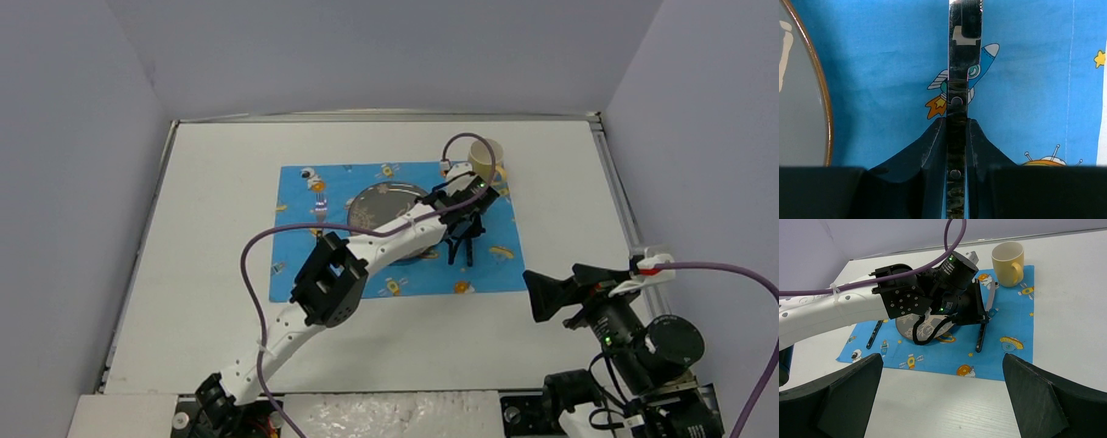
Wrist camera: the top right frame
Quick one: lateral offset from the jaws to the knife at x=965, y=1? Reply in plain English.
For the knife at x=965, y=1: 0.005 m right.
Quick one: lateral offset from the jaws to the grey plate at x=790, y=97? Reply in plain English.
For the grey plate at x=790, y=97: 0.075 m left.
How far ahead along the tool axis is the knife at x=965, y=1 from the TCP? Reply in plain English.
Still 0.027 m.
